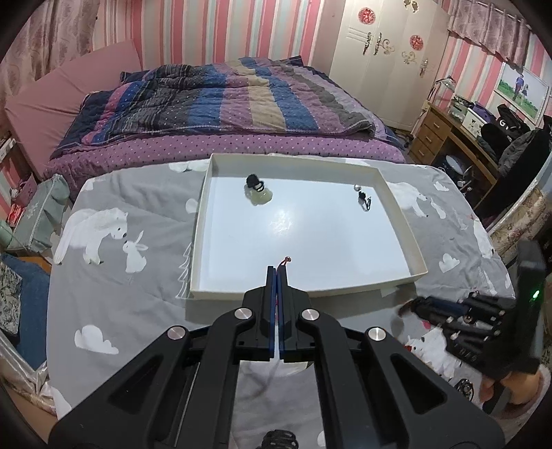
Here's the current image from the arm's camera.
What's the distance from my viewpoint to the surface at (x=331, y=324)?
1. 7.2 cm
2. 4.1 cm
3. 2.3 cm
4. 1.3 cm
1. 7.2 cm
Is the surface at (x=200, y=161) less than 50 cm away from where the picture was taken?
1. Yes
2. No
1. Yes
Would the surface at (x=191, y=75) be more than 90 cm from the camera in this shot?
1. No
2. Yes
2. Yes
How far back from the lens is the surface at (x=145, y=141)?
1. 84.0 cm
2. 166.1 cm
1. 84.0 cm
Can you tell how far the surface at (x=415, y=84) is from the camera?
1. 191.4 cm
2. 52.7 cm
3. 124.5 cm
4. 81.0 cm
1. 191.4 cm
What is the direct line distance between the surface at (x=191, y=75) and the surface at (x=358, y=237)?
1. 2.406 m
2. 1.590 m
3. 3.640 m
2. 1.590 m
